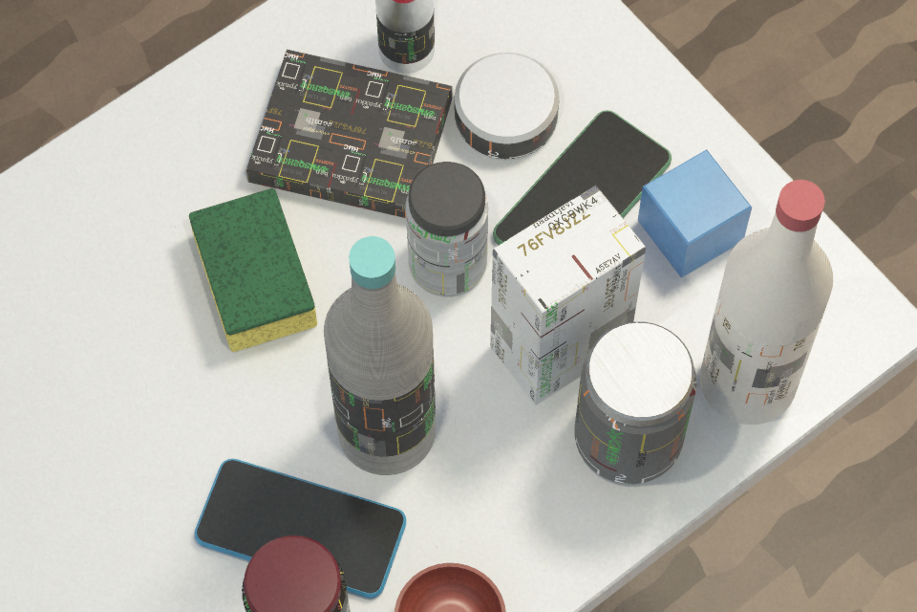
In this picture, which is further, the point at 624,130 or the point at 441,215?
the point at 624,130

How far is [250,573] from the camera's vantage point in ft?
5.04

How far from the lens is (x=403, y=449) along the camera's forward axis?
1.66 meters

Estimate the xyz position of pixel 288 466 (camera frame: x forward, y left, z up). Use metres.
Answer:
(1.700, 0.130, -0.122)

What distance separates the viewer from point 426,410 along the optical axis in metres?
1.63

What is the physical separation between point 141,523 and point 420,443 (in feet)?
0.72

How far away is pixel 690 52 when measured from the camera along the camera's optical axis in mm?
2586

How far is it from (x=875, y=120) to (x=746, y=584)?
0.58 meters

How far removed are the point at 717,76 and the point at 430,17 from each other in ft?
2.77

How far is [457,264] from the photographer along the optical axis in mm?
1706

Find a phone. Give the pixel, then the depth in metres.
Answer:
(301, 509), 1.677 metres

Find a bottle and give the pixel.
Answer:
[768, 312]

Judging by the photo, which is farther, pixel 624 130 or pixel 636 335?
pixel 624 130

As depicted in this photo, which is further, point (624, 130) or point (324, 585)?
point (624, 130)

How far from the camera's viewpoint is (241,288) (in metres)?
1.72

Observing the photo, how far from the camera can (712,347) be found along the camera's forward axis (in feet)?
5.42

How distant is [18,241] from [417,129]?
0.33 metres

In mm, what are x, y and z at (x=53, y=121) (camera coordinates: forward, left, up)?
(2549, 464, 211)

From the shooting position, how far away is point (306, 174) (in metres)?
1.78
